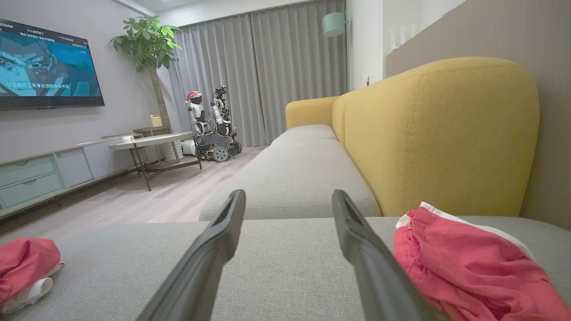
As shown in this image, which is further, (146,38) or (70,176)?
(146,38)

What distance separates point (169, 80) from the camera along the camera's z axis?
365.4 centimetres

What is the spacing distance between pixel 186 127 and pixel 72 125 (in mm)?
1816

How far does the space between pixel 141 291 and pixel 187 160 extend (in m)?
3.203

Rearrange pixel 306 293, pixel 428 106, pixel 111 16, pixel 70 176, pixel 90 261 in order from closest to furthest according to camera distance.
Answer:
pixel 306 293, pixel 90 261, pixel 428 106, pixel 70 176, pixel 111 16

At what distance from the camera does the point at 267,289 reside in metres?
0.283

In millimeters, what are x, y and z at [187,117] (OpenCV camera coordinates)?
(-1733, -1077, 3840)

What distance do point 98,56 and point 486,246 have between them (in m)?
3.598

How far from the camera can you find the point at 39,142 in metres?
1.875

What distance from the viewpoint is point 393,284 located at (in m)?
0.061

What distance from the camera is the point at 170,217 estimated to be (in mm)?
1418

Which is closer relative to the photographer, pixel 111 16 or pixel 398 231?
pixel 398 231

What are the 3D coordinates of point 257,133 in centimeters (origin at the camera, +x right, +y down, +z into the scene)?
(-48.4, -77.1, 374.3)

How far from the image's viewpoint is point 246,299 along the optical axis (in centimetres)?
27.0

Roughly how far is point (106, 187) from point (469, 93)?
2987mm

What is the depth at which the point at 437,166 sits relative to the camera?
49.3cm

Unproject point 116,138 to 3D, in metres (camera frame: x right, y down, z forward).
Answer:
(-1.816, -0.439, 2.312)

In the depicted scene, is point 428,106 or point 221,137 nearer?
point 428,106

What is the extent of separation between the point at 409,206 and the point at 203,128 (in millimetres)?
3493

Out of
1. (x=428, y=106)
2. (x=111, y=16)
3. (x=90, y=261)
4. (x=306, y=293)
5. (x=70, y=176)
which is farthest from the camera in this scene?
(x=111, y=16)

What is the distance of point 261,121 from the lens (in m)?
3.672

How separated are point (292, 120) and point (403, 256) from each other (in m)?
2.722

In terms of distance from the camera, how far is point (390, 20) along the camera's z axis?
1472mm
